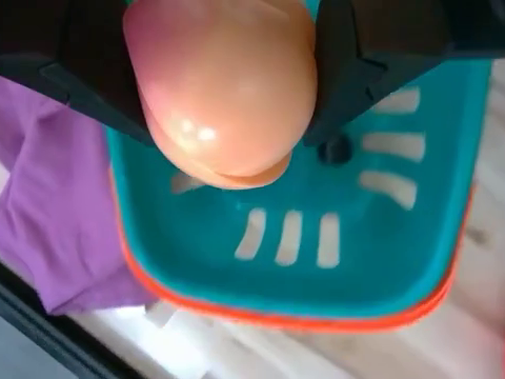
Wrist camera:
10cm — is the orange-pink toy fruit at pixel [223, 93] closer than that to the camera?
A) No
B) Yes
B)
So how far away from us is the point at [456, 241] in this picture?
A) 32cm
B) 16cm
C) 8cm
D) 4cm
B)
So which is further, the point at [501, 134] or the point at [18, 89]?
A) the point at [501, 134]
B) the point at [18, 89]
B)
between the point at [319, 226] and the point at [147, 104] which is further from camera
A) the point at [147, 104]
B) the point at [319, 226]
B)
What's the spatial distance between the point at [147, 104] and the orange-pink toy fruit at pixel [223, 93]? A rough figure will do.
2cm
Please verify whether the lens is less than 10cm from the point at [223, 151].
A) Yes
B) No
A)
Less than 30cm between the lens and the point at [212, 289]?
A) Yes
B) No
A)
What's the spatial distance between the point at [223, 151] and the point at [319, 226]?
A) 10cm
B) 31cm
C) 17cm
C)
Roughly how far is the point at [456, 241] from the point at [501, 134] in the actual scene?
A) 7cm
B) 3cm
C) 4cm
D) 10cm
D)
